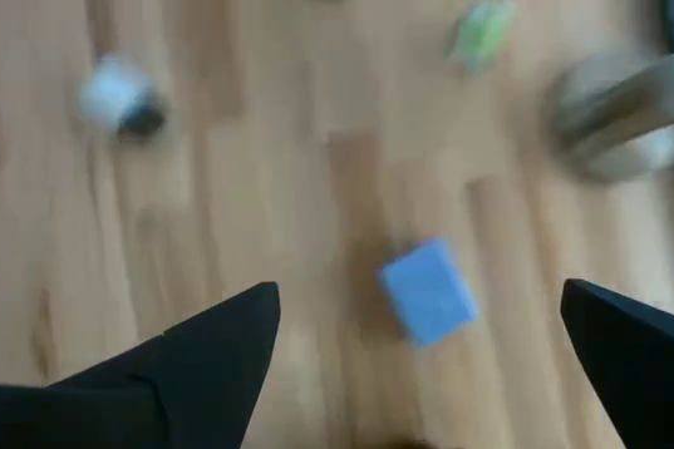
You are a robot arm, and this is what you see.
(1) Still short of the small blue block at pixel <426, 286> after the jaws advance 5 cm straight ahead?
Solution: Yes.
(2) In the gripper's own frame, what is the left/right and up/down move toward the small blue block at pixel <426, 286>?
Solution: Right 1.0 cm, down 6.7 cm.
